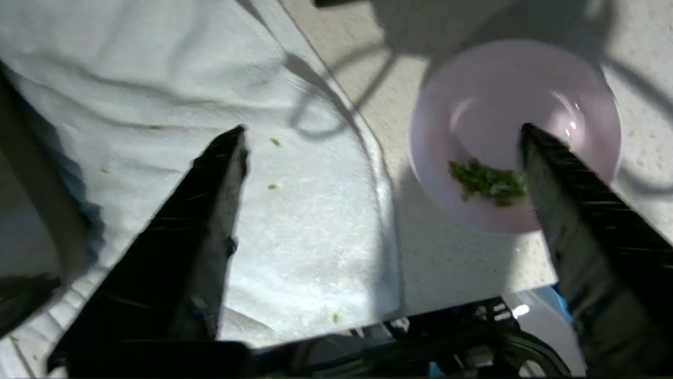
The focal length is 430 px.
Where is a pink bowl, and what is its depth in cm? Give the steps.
Pixel: (498, 96)
Edge pixels: (425, 190), (600, 73)
Apparent size = √((600 − 425)² + (190 − 73)²) = 211 px
Actual size ≈ 12.5 cm
Distance = focal length × actual size / apparent size = 430 × 12.5 / 211 = 25.5 cm
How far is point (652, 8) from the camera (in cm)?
24.4
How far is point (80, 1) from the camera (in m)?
0.346
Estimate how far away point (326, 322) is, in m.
0.395
